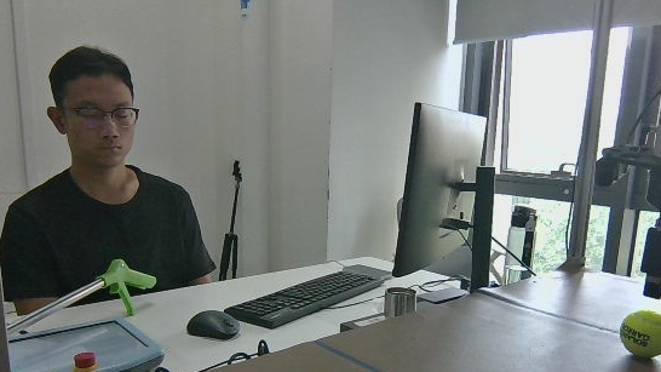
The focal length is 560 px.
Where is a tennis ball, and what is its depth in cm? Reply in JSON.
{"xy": [645, 330], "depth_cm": 77.1}
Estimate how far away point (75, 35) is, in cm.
217.8
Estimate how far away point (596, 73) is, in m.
1.318
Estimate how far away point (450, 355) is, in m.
0.775
